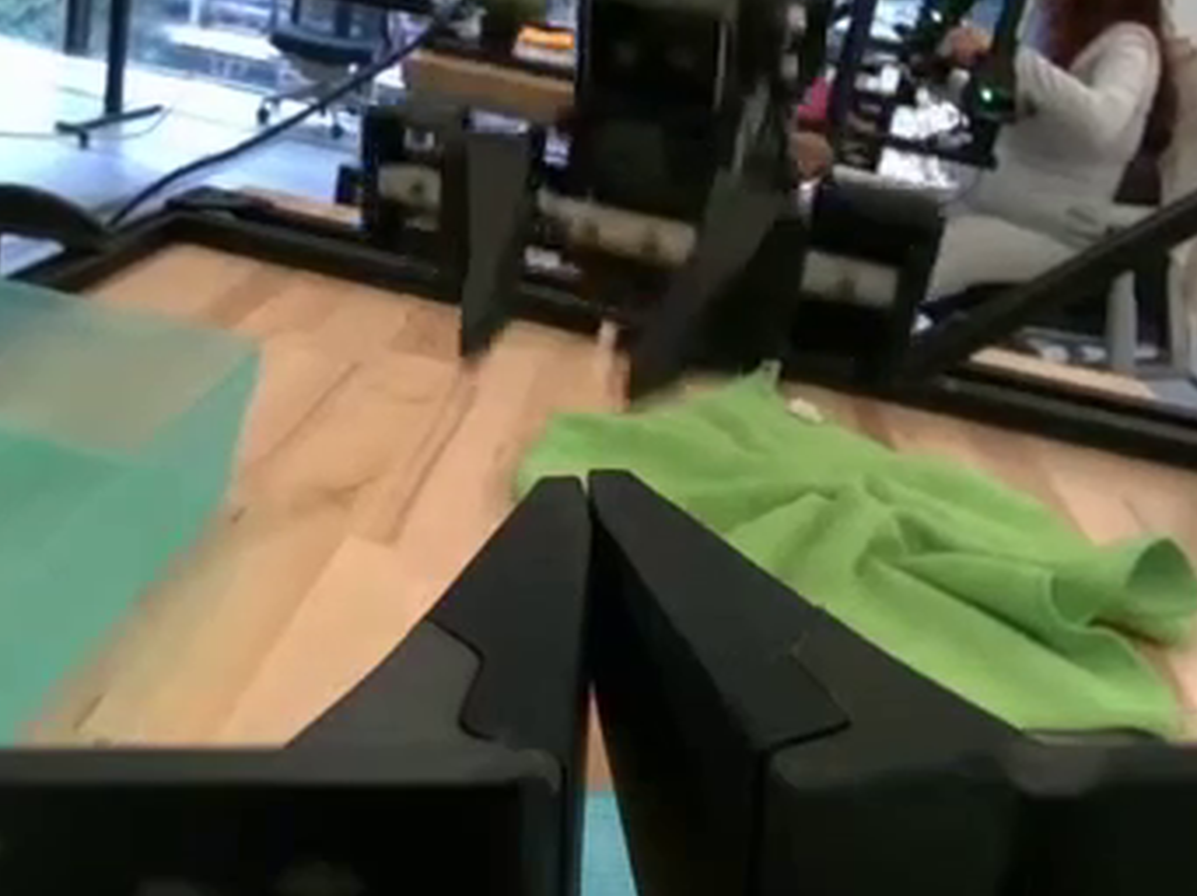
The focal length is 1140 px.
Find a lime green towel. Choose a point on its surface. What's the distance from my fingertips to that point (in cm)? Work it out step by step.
Where the fingertips would meet: at (576, 524), depth ~ 11.0 cm
Lime green towel: at (939, 561), depth ~ 46.3 cm
Forward = object depth - fingertip depth = 46.3 - 11.0 = 35.3 cm
Right of the fingertips ~ 18.2 cm
Down from the fingertips ~ 7.8 cm
Total distance = sqrt(forward**2 + right**2 + down**2) = sqrt(35.3**2 + 18.2**2 + 7.8**2) = 40.5 cm
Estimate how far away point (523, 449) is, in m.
0.544
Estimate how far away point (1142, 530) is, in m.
0.591
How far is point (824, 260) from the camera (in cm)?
35.6
